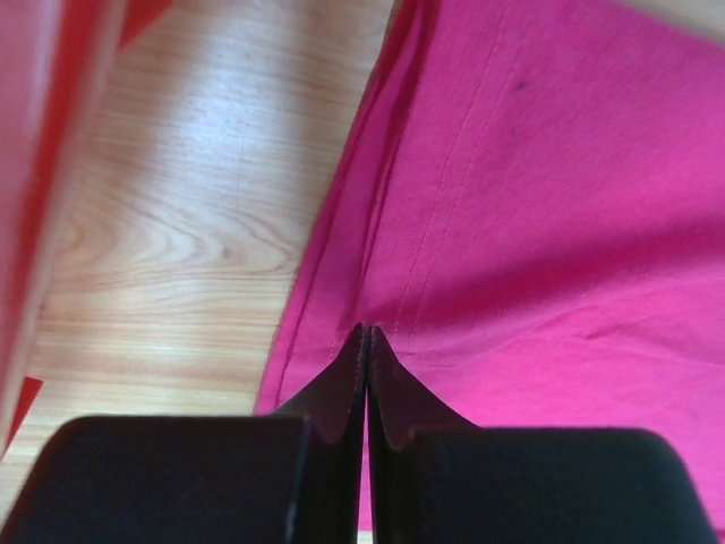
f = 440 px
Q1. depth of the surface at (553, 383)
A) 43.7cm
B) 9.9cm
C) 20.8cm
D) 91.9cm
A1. C

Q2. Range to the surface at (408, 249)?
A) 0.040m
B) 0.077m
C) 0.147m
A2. C

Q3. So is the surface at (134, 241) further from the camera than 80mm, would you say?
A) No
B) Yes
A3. B

